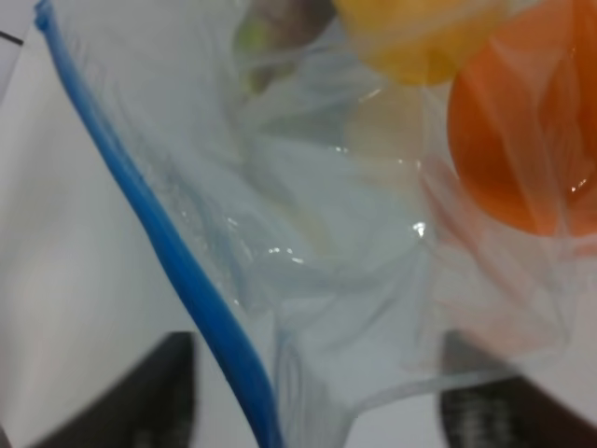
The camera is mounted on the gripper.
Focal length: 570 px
Check: the bag at x=355, y=177 lies to the left of the end effector? True or false?
False.
how much do we translate the arm in the plane at right angles to the fingers to target the orange at x=492, y=125
[cm] Digits only. Count right and up as positive.
8.2, 2.0
Along the tool's pointing axis, how far past the tip is the bag at x=355, y=177 in cm? Digits only.
19.4
